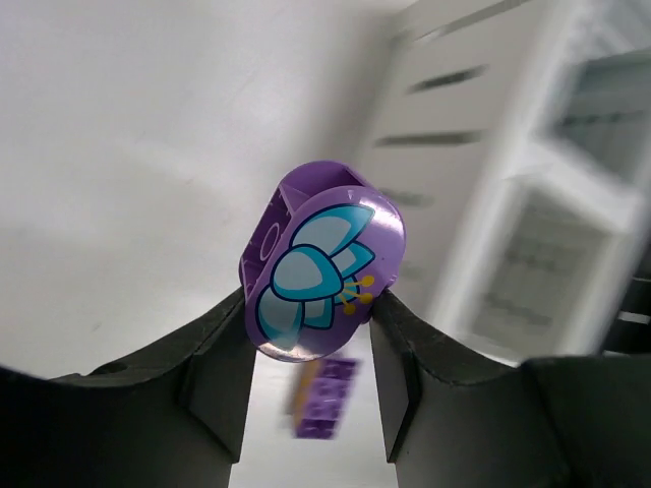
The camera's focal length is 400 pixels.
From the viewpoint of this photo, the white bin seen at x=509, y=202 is 15.4 centimetres away.
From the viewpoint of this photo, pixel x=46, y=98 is 19.4 centimetres away.
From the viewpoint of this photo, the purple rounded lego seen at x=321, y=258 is 11.5 centimetres away.
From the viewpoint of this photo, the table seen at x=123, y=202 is 21.7 centimetres away.
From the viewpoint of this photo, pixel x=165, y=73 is 21.2 centimetres away.
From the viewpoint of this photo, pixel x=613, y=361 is 3.4 centimetres away.
